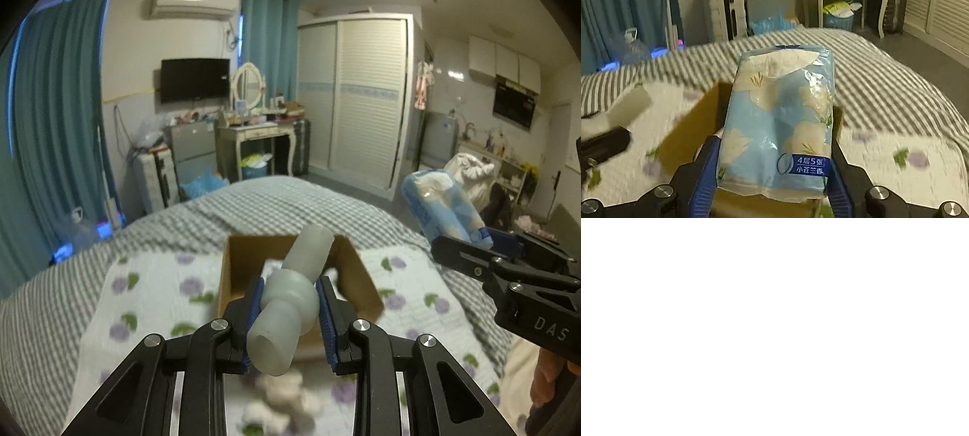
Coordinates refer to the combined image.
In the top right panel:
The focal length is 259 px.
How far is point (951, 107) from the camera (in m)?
0.487
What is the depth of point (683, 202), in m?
0.070
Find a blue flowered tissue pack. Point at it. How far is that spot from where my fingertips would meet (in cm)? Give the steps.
Where the fingertips would meet: at (772, 146), depth: about 12.9 cm
Blue flowered tissue pack: at (778, 125), depth: about 10.8 cm
Ahead = object depth - fingertip depth = 10.8 - 12.9 = -2.1 cm
Right of the fingertips: about 0.2 cm
Down from the fingertips: about -1.5 cm
Distance = sqrt(ahead^2 + right^2 + down^2) = sqrt((-2.1)^2 + 0.2^2 + (-1.5)^2) = 2.6 cm
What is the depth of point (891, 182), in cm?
36.3
